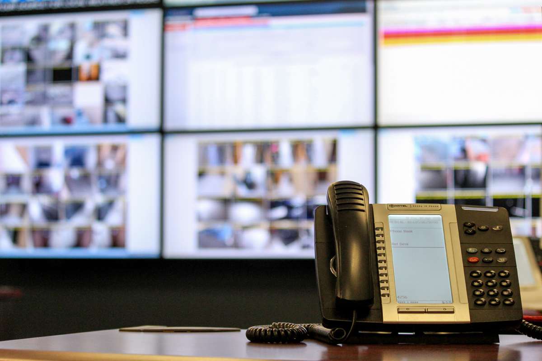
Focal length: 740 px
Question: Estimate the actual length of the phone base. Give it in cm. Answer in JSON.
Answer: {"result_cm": 19.7}

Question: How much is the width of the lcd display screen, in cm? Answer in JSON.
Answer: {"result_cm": 7.0}

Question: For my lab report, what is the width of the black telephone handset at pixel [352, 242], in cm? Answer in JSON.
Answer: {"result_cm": 4.5}

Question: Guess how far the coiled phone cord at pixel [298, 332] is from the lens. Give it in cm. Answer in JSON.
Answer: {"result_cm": 95.9}

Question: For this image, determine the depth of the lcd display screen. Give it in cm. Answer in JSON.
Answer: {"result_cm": 97.9}

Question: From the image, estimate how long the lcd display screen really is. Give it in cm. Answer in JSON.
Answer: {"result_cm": 12.1}

